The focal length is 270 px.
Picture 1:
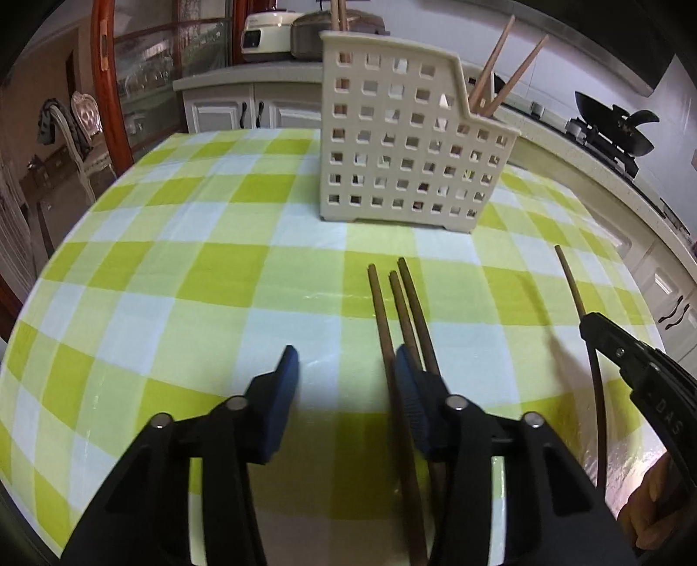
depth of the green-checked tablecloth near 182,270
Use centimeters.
17.3
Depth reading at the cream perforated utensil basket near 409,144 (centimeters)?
16.6
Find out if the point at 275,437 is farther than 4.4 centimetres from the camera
Yep
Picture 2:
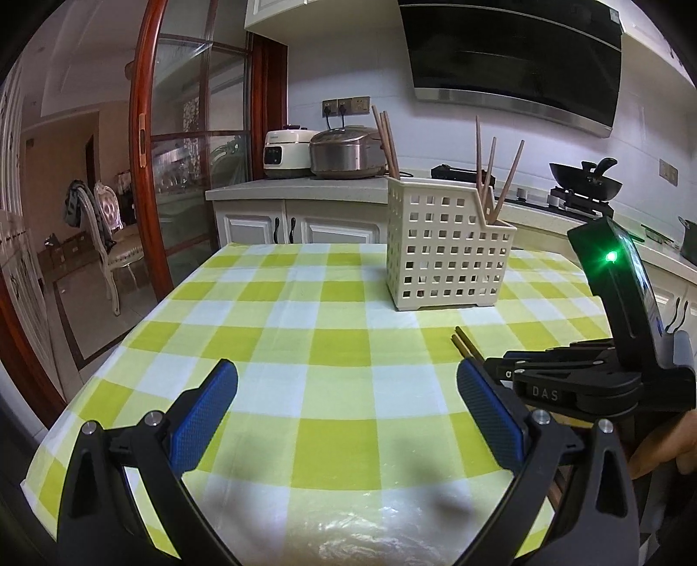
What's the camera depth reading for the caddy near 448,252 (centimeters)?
27.7
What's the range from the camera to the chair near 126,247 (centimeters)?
154.2
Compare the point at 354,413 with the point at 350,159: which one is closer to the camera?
point at 354,413
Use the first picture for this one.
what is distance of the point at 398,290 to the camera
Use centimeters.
17.4
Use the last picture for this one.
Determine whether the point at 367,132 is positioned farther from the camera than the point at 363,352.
Yep
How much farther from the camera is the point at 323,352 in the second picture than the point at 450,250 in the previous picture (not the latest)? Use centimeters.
3.9
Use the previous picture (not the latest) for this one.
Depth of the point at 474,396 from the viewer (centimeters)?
13.3
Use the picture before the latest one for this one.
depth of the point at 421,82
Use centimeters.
12.5
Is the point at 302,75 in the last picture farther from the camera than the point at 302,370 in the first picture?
Yep
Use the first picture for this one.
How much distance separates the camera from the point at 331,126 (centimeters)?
15.3
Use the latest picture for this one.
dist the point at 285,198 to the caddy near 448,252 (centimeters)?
63.7
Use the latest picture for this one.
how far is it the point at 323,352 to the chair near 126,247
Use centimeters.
215.4
